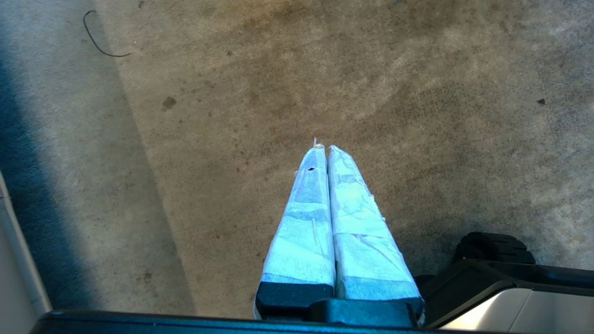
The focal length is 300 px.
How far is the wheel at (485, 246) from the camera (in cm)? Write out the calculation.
Physical size ≈ 11.4 cm
Endpoints: (457, 246), (526, 248)
Size in the image = sqrt((526 - 457)^2 + (248 - 246)^2) = 69 px
Depth = focal length * physical size / size in the image = 300 * 11.4 / 69 = 49.6 cm
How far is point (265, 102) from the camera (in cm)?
53.8
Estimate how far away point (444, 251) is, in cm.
56.7
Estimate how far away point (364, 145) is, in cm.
54.6
